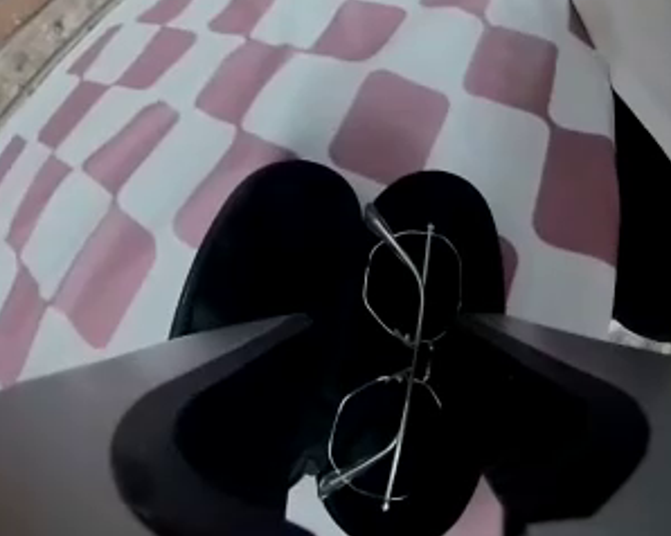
Relative to the camera, the point at 516,293 sits at a depth of 17.2 cm.
The Euclidean distance from the point at 190,79 to the point at 226,61 measures 3.6 cm.
The distance between the lens and the point at 194,19 is 28.8 cm.
As the crow flies, the point at 93,221 to the point at 194,19 is 23.5 cm.
Seen from the camera, the point at 93,221 lies at a depth of 24.0 cm.
Along the camera's viewing axis, the point at 591,39 is 18.5 cm out.
